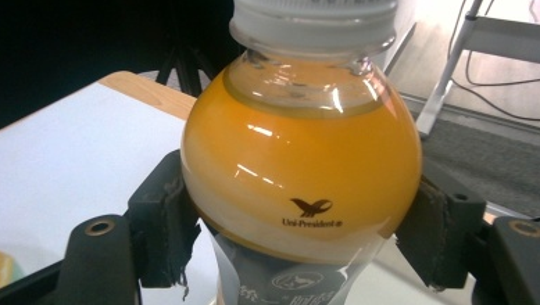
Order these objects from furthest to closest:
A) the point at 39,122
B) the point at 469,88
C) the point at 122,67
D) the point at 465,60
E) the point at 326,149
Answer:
1. the point at 465,60
2. the point at 469,88
3. the point at 122,67
4. the point at 39,122
5. the point at 326,149

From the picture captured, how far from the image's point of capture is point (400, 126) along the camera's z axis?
6.8cm

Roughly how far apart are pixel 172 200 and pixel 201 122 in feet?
0.066

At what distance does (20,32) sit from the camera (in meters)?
0.904

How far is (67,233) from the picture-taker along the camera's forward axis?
261 millimetres

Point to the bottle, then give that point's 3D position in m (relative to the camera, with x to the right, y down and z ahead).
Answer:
(300, 155), at (0.006, 0.001, 0.060)

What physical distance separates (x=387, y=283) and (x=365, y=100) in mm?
200

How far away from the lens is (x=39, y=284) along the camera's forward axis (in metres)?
0.060

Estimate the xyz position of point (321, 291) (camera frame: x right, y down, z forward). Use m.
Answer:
(0.013, 0.036, 0.077)

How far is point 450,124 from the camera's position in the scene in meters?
1.342

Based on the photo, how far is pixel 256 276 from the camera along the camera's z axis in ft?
0.243

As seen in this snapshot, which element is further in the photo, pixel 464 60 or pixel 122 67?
pixel 464 60

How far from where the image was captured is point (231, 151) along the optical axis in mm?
64

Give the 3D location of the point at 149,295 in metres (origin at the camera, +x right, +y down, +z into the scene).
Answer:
(-0.089, 0.106, 0.221)

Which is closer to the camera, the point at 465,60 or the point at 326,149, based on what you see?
the point at 326,149

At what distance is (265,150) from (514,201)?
1310 mm

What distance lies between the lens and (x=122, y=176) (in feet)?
1.007

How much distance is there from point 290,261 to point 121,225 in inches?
1.49
